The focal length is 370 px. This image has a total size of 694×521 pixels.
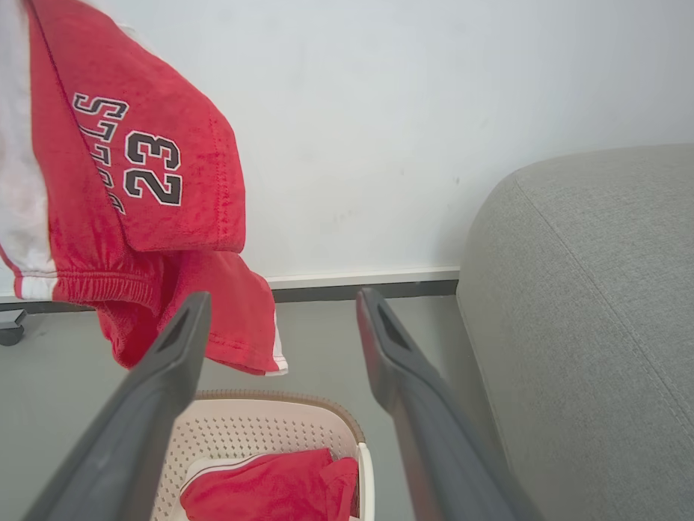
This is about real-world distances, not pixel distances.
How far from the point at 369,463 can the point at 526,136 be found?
537mm

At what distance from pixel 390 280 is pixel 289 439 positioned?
38.6 cm

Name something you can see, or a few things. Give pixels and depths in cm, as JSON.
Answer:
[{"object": "caster", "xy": [5, 332], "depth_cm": 74.5}, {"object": "cream basket", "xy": [236, 436], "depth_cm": 50.0}]

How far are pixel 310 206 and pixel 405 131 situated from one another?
20.3 cm

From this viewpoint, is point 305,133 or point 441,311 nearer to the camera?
point 305,133

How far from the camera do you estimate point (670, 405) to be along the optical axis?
0.254 meters

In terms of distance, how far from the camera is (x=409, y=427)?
7.4 cm

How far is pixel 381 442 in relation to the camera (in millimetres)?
555

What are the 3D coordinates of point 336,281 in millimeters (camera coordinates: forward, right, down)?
(778, -23, 43)

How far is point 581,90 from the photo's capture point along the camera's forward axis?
587 mm

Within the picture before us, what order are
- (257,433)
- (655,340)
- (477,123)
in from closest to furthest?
(655,340) → (257,433) → (477,123)

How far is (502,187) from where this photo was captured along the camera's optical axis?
0.535 metres

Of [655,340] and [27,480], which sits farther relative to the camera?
[27,480]

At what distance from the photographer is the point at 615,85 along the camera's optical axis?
58.4cm

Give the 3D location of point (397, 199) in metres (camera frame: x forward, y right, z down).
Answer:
(0.684, 0.088, -0.107)

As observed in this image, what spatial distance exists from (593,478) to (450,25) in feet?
1.799

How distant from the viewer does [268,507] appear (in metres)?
0.422

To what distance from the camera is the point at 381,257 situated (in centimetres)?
75.3
